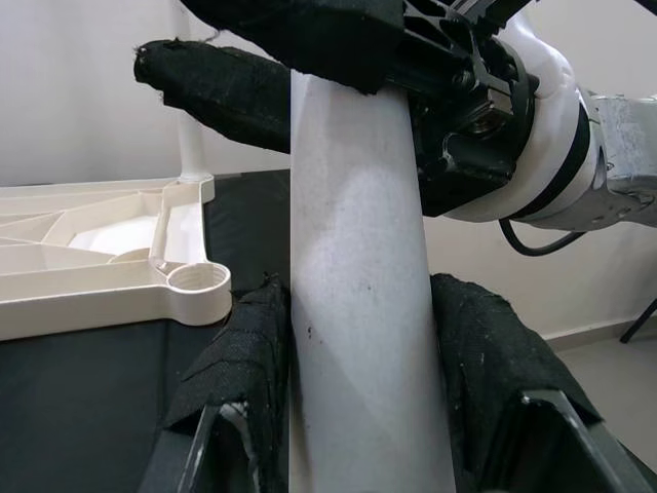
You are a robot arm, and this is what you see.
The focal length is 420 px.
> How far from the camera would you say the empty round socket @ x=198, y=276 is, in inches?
15.9
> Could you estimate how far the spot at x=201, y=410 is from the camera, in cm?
5.9
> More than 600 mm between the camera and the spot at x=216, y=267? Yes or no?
No.
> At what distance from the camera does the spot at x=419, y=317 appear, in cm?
8.8
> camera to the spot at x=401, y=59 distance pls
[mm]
89
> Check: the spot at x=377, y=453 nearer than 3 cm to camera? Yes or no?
No.
